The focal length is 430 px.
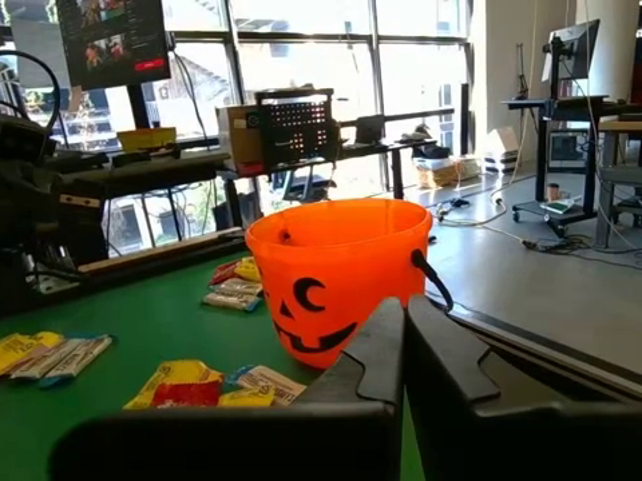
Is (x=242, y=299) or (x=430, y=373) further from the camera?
(x=242, y=299)

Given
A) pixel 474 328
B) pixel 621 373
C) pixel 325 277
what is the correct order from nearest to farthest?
pixel 325 277 → pixel 474 328 → pixel 621 373

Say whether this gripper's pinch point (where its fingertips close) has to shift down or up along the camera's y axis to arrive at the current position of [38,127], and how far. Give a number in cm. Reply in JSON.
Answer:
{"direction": "up", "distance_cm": 14.9}

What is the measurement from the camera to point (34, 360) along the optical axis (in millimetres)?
492

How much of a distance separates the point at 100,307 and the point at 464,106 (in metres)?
5.116

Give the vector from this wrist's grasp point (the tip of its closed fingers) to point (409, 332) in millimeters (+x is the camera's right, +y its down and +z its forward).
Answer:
(-4, -1, -23)

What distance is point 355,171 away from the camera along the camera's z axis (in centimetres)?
396.4

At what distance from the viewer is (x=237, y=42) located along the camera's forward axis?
12.137 ft

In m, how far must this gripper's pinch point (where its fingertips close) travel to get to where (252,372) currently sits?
0.337

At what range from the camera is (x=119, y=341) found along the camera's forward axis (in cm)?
53.1

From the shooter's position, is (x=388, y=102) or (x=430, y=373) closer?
(x=430, y=373)

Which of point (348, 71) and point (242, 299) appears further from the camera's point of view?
point (348, 71)

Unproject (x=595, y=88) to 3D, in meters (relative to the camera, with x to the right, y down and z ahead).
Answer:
(2.067, -1.145, 3.045)

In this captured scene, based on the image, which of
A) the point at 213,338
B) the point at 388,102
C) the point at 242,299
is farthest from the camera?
the point at 388,102

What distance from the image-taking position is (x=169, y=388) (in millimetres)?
408

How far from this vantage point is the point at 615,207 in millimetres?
2817

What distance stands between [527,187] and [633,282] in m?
2.386

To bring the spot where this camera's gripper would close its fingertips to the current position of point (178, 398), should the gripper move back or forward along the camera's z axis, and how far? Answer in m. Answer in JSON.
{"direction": "forward", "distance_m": 0.281}

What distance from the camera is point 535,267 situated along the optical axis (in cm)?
265.1

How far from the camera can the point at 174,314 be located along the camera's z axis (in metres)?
0.586

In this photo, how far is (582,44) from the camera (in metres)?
2.639

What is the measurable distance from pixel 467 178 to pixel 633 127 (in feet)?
8.525

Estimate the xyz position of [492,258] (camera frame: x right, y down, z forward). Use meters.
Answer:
(1.191, 0.125, 2.890)

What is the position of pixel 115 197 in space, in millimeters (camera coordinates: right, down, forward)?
(-469, -100, 1049)

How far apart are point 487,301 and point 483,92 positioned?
3.320m

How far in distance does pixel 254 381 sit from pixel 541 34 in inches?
227.05

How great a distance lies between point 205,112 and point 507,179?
3341mm
